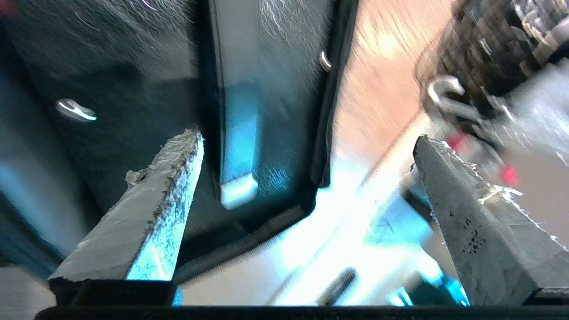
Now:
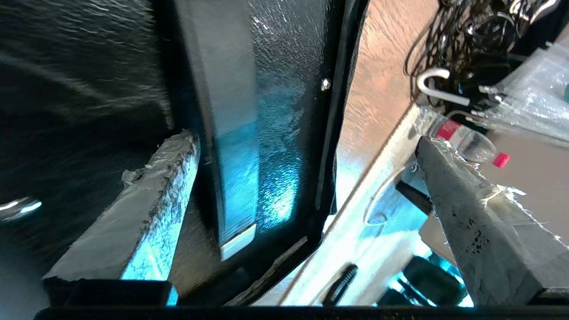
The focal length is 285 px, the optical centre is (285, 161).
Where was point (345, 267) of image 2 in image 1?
[346, 274]
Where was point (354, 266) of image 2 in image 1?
[356, 275]
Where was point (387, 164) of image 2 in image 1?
[394, 171]
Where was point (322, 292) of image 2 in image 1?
[321, 297]
